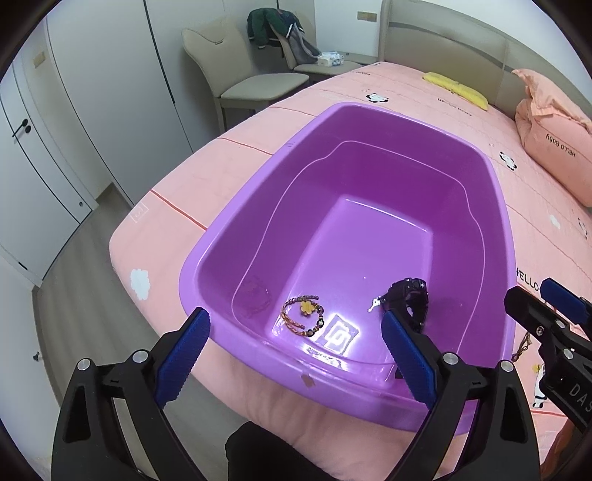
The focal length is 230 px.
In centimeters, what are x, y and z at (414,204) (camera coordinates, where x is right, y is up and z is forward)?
(21.0, 7.9, 36.3)

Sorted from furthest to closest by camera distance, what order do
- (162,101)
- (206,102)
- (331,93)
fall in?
(206,102) > (162,101) > (331,93)

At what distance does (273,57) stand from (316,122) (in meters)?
1.599

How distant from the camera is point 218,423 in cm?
63.2

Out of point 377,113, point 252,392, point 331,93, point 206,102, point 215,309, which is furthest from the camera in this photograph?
point 206,102

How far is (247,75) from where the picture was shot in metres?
1.047

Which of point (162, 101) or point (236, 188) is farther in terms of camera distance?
point (162, 101)

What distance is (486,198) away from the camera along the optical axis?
0.204 meters

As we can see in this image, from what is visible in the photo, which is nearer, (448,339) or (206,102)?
(448,339)

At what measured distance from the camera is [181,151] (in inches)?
47.00

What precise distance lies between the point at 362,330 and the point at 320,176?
0.225 m

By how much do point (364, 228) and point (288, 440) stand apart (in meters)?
0.357

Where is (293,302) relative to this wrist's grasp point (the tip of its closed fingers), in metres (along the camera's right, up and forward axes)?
(-0.004, -0.043, 0.186)

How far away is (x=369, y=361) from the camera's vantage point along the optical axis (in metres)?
0.268

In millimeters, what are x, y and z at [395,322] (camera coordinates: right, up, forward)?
(46, -35, 95)

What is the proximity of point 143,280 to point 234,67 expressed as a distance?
1232mm

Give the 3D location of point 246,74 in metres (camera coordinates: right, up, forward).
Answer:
(-0.297, 1.035, 1.036)

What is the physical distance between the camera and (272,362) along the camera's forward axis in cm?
11.4

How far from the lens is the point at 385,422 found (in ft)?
0.291

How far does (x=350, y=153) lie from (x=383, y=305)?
0.815ft

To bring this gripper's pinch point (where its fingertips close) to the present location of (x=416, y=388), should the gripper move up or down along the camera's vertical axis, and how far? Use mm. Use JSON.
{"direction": "down", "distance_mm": 19}

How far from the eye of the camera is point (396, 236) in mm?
373

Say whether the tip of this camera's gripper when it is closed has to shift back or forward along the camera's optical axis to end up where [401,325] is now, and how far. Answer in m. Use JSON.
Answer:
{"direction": "back", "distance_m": 0.039}

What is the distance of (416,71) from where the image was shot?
1073 millimetres

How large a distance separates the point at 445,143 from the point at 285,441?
48.1 centimetres

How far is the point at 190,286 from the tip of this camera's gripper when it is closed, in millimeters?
72
